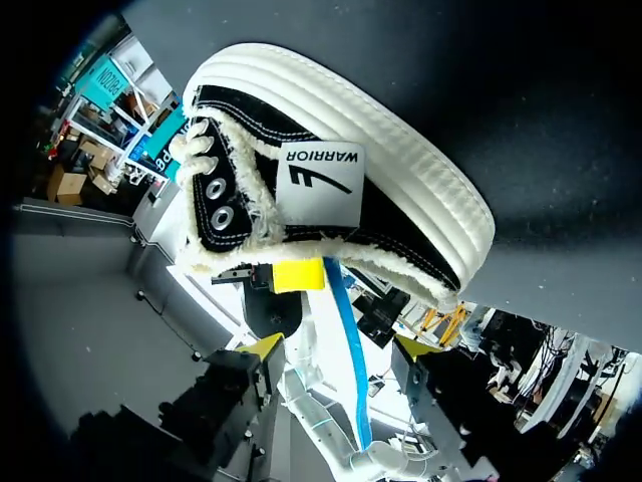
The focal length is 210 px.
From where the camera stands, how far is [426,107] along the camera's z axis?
0.208ft

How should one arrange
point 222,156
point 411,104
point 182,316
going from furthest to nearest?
1. point 182,316
2. point 222,156
3. point 411,104

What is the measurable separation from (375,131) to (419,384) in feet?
0.348

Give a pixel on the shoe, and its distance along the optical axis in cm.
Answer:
(381, 201), 8.0 cm

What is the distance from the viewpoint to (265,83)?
0.073 meters

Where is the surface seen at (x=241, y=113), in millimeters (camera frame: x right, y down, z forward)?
(-48, -72, 82)

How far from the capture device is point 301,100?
0.074m

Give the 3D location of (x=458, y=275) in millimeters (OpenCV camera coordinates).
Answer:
(57, 9, 85)

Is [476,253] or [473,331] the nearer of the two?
[476,253]

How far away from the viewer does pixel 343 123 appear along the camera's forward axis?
74mm

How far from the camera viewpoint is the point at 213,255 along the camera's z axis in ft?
0.264

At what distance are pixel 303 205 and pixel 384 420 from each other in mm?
3790

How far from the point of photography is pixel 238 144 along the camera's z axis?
3.32 inches

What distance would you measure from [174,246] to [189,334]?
1.403 meters

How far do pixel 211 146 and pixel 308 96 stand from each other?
0.061 metres

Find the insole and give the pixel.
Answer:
[322,368]

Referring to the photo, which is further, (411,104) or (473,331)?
(473,331)

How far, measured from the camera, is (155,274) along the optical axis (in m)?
2.450

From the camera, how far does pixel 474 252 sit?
83 mm
